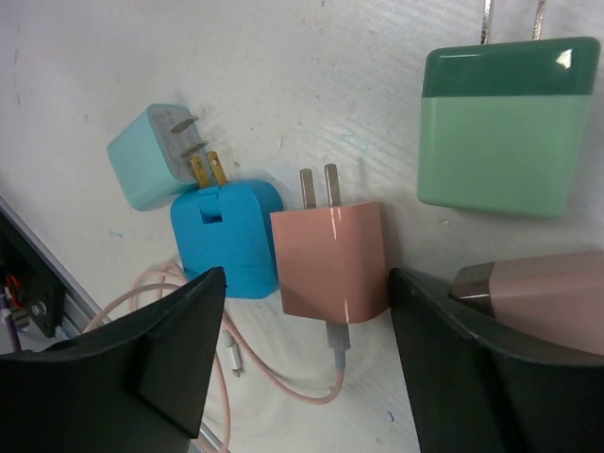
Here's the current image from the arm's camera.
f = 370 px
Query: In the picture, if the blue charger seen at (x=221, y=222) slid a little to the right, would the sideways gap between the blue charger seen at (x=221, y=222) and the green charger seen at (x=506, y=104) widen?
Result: no
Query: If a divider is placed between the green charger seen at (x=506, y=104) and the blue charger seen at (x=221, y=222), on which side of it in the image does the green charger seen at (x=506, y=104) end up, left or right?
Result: right
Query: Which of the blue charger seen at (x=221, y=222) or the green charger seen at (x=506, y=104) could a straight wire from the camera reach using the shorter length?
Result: the green charger
